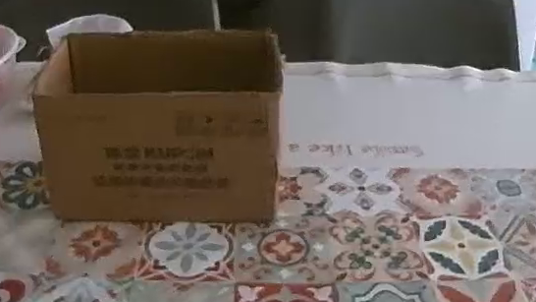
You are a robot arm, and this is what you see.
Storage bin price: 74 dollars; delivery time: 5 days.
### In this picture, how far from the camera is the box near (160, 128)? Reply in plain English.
Depth: 21.6 in.

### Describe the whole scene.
An open brown cardboard box with dark printing on its side stands on a table. The table covering has a colorful floral tile pattern and a plain white band with faint lettering. A white crumpled item and part of a pinkish container are behind and to the left of the box, with dark grey surfaces in the background.

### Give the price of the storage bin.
74 dollars

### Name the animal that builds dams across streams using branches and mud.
The beaver

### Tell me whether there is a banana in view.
No, there is no banana in view.

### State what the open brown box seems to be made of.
The open brown box seems to be made of cardboard.

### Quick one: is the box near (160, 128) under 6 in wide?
No.

